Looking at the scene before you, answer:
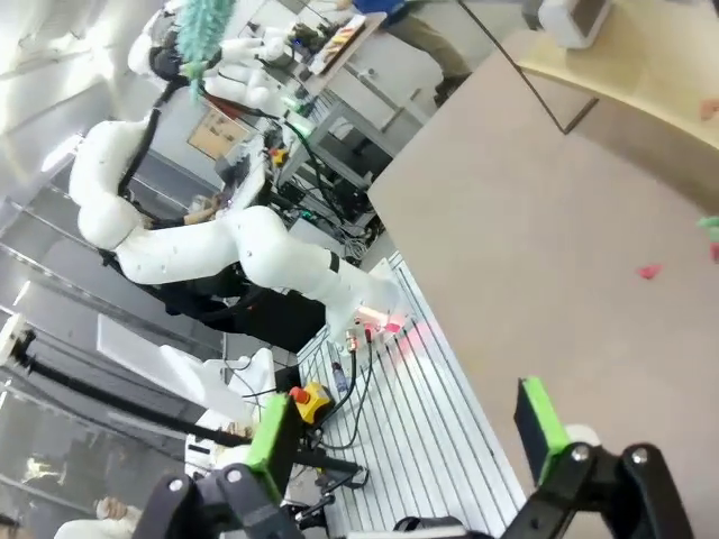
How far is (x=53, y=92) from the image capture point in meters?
2.591

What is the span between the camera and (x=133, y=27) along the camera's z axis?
3.065 m

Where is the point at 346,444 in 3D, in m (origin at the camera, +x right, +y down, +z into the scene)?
(-0.010, 0.354, 0.833)

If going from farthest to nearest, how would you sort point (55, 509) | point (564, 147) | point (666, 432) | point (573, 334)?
point (55, 509), point (564, 147), point (573, 334), point (666, 432)

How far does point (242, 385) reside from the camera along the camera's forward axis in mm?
1065

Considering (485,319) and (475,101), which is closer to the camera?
(485,319)

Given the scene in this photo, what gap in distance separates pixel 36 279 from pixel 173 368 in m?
3.010

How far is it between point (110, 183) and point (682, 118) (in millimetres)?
877

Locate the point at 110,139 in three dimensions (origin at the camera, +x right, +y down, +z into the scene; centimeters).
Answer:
(-49.1, -28.6, 70.0)

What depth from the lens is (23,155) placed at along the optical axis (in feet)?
8.996

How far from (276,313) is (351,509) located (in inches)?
67.26

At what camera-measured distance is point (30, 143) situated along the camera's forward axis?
2.766m

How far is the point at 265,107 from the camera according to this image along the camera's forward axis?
2.070 metres

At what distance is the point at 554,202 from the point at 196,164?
181.75 inches

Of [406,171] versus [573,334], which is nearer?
[573,334]

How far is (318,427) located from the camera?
0.944m

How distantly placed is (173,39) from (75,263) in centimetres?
333.7

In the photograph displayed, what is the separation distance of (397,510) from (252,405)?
491 mm

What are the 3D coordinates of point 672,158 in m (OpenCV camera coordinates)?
(0.405, -0.153, 0.385)

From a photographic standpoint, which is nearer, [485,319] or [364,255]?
[485,319]

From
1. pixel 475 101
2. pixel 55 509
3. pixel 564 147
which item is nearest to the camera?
pixel 564 147

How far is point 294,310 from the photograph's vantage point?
233.8cm

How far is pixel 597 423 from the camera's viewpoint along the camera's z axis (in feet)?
1.198
